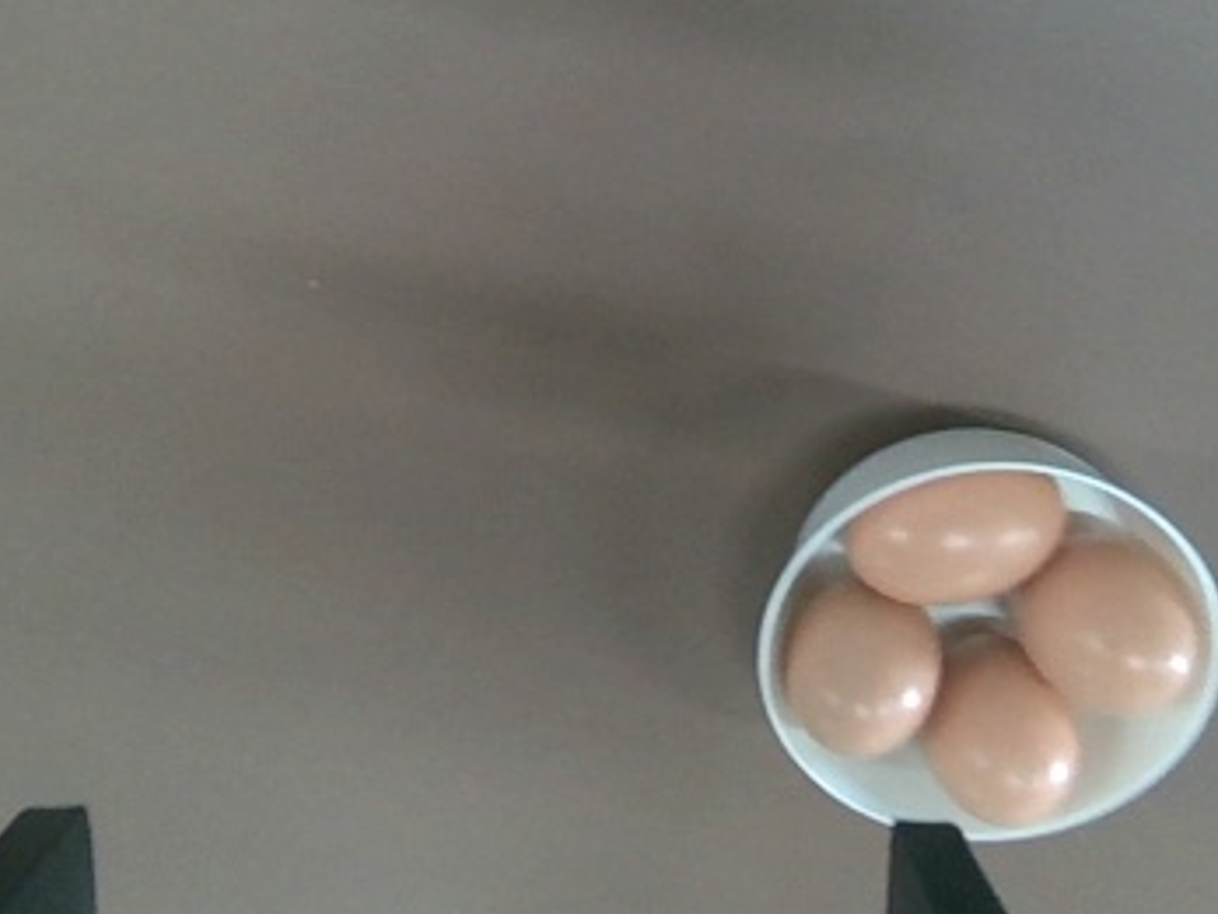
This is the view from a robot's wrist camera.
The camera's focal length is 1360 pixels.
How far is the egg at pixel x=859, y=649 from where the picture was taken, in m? 0.360 m.
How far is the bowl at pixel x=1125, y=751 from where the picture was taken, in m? 0.371 m.
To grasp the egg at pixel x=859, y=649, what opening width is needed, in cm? 4.0 cm.
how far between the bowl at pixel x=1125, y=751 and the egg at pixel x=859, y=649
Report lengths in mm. 82 mm.
